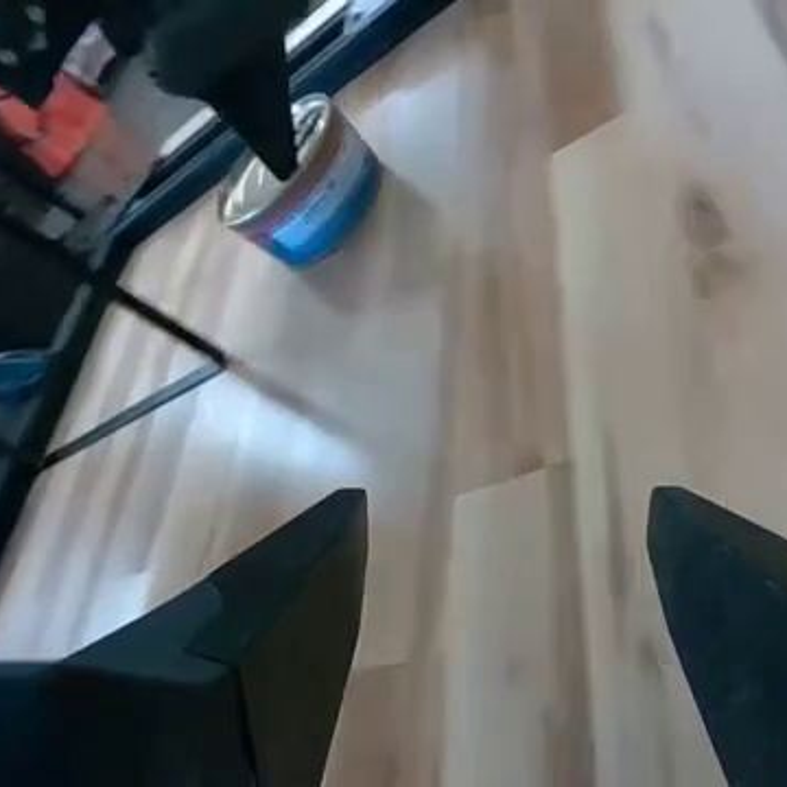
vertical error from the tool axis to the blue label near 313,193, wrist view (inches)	up by 1.2
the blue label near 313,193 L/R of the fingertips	left
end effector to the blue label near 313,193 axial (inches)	10.7
